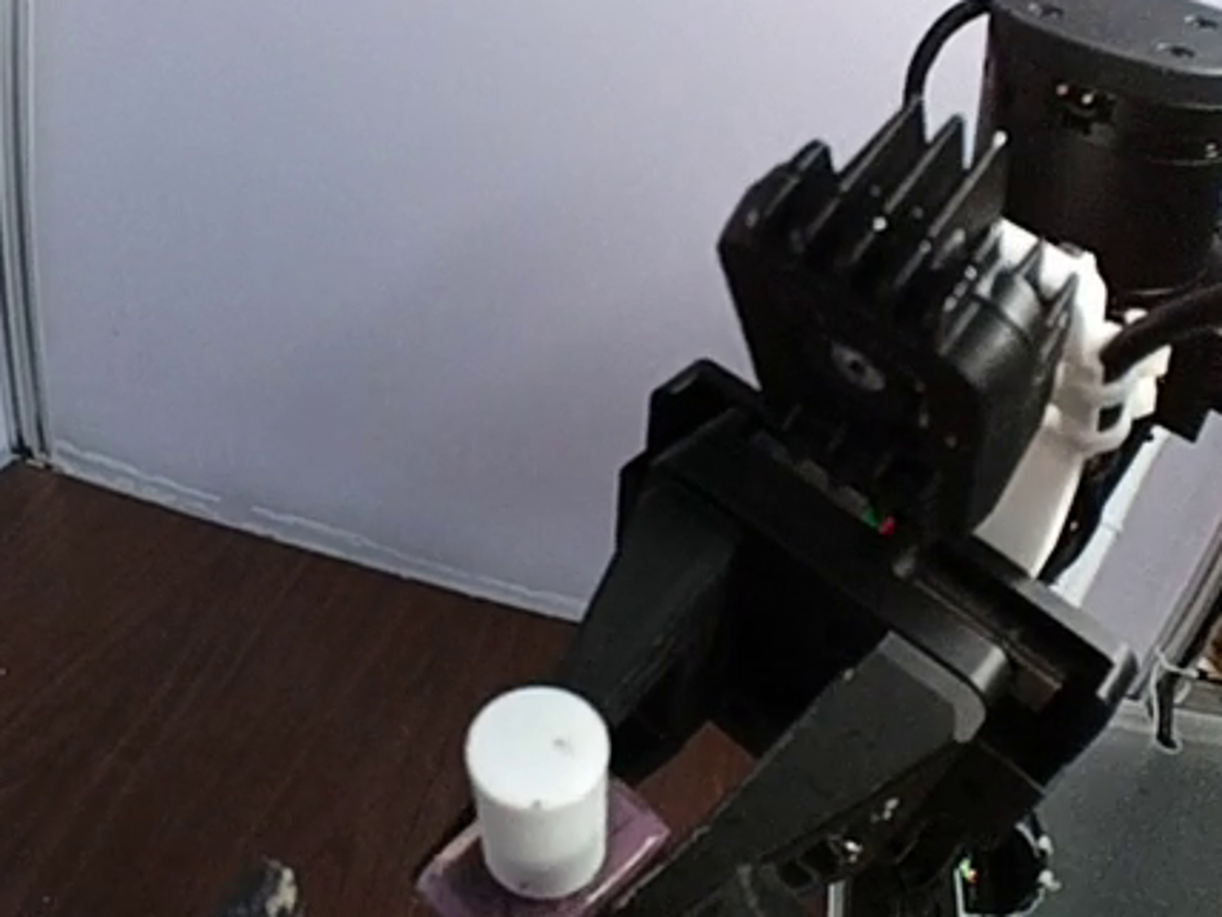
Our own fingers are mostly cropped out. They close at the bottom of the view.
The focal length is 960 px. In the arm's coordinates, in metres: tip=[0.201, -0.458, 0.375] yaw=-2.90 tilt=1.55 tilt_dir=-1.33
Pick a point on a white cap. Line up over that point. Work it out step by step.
White cap: pixel (538, 744)
Going straight down, the gripper lands: below the picture
Error right in the picture ≈ 0.002 m
Error up in the picture ≈ 0.016 m
Picture right, in the arm's axes = (cos(yaw), sin(yaw)) = (cos(-2.90), sin(-2.90)) = (-0.971, -0.239)
Picture up, in the arm's axes = (-sin(yaw), cos(yaw)) = (0.239, -0.971)
Move = error right × picture right + error up × picture up = 0.002 × (-0.971, -0.239) + 0.016 × (0.239, -0.971) = (0.002, -0.016) m
Target = tip + move = (0.201, -0.458) + (0.002, -0.016) = (0.203, -0.474) m
Distance to move = √(0.002² + (-0.016)²) = 0.016 m
Lined up before the move (within 0.02 m)? 0.016 < 0.02, so yes
